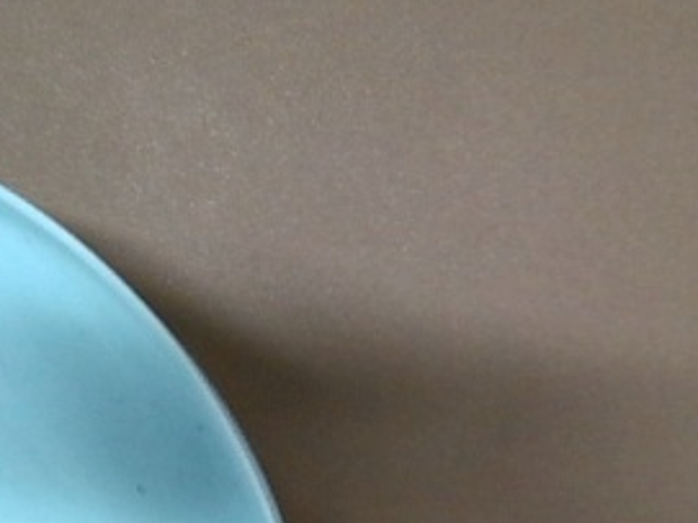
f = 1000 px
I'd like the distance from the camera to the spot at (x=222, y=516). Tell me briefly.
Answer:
Roughly 7.4 inches from the viewpoint.
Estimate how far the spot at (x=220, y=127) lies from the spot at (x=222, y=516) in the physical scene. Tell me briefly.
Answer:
About 3.1 inches, straight-line.
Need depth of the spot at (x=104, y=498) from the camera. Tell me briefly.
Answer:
About 7.7 inches.
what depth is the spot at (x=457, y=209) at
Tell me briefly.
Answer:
Close to 8.2 inches.
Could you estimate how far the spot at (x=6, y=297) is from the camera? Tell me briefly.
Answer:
The camera is 7.5 inches from the spot at (x=6, y=297).
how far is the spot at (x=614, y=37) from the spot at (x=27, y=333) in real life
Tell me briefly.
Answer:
I'd say 5.2 inches.
